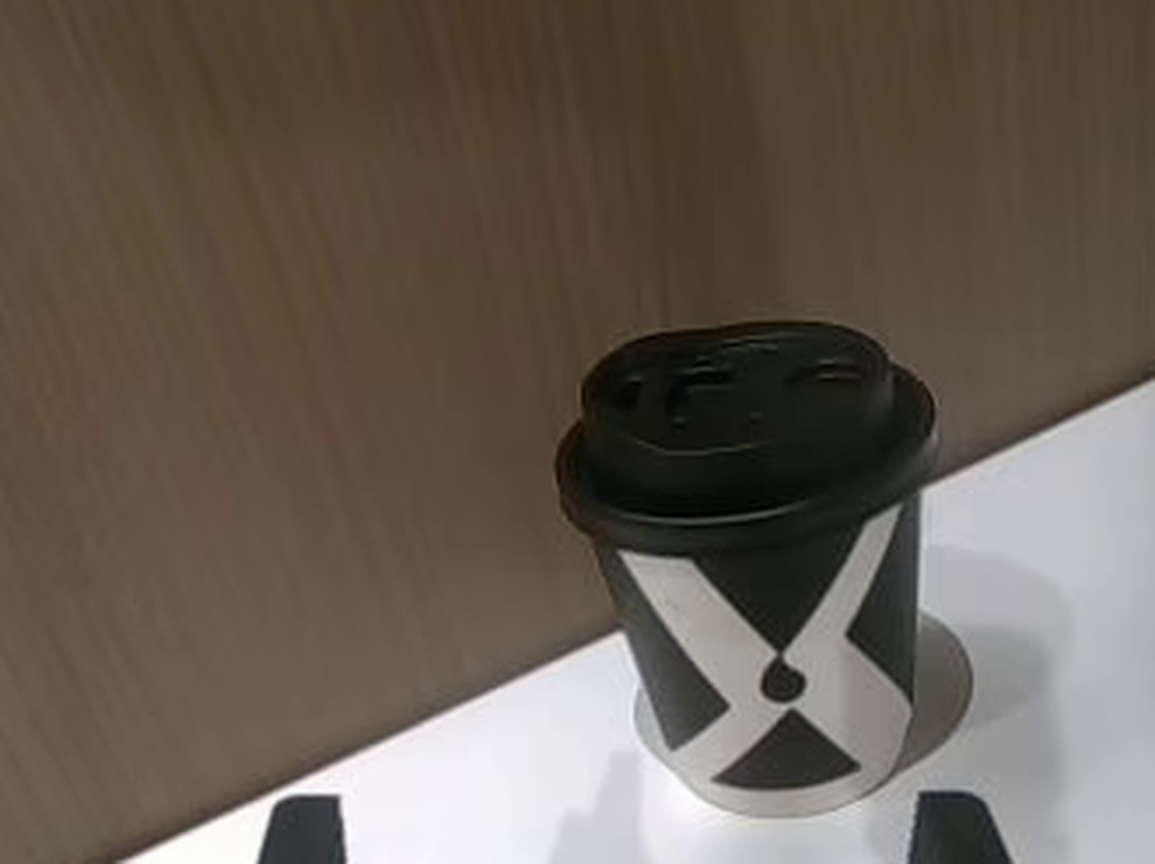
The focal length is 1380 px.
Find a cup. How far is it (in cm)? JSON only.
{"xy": [768, 589], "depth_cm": 30.1}
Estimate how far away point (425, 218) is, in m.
0.36
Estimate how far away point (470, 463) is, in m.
0.40
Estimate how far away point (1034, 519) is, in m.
0.44
